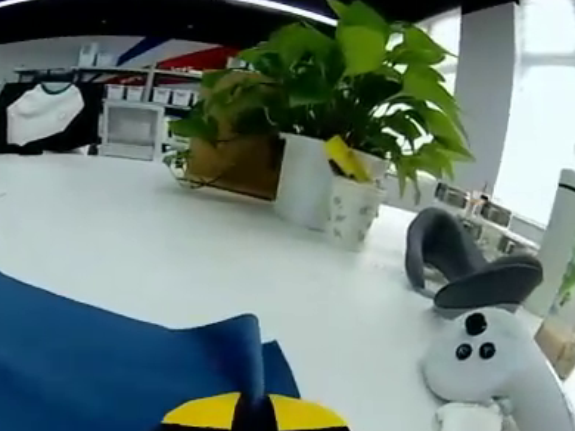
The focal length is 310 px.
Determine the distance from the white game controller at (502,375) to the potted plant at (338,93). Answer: 369 millimetres
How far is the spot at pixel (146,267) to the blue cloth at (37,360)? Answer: 127 millimetres
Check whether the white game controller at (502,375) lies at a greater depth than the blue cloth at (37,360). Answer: yes
